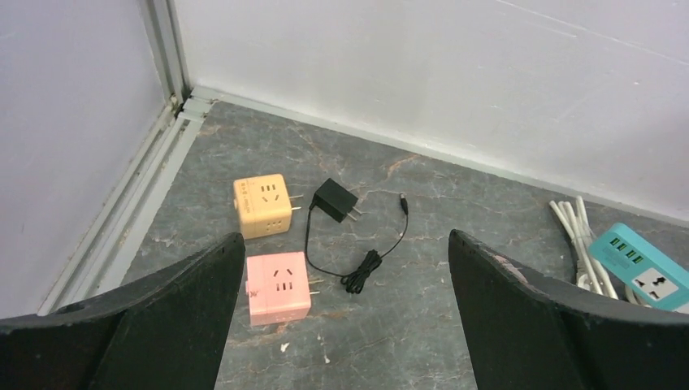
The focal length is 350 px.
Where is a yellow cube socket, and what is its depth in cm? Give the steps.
Pixel: (262, 205)
Edges: (257, 176), (268, 235)
Size in the image = √((268 − 257)² + (235 − 176)²) = 60 px
True size ≈ 7.1 cm
Depth = focal length × true size ÷ size in the image = 350 × 7.1 ÷ 60 = 41.4 cm
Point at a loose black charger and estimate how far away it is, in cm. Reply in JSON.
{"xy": [335, 200], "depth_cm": 45.1}
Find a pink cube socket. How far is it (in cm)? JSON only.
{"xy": [279, 284], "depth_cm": 34.6}
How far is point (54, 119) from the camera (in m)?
0.327
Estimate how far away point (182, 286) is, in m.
0.093
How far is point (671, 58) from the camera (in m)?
0.415
